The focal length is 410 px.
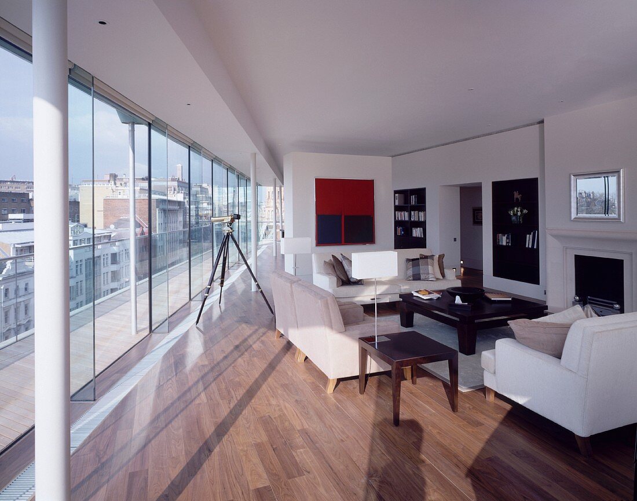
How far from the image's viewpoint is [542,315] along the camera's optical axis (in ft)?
15.4

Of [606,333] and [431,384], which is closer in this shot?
[606,333]

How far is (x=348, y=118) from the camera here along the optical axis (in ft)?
21.4

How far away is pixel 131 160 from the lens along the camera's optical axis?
4.55 m

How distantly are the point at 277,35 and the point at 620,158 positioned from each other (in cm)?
504

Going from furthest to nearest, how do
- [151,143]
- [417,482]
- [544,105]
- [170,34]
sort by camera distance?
[544,105]
[151,143]
[170,34]
[417,482]

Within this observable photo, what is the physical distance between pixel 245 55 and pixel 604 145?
5175 millimetres

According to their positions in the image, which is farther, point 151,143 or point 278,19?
point 151,143

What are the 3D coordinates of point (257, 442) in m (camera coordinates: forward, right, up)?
(2.62, -0.39, -1.24)

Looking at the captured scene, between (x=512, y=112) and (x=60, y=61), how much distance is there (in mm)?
6238

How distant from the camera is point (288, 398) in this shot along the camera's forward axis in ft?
10.8

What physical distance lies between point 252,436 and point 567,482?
72.7 inches

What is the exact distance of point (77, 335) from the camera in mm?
3100

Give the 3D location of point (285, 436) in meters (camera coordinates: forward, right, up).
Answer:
(2.68, -0.22, -1.23)

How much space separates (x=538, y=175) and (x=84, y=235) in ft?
22.5

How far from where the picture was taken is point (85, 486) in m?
2.18

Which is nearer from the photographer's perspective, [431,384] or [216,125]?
[431,384]

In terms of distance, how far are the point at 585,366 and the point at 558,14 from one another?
108 inches

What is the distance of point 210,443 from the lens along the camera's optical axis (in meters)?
2.61

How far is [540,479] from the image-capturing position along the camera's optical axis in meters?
2.19

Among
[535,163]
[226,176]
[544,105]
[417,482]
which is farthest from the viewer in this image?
[226,176]

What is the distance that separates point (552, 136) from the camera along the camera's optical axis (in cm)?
650

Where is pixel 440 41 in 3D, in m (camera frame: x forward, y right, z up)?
(3.73, 1.13, 1.92)
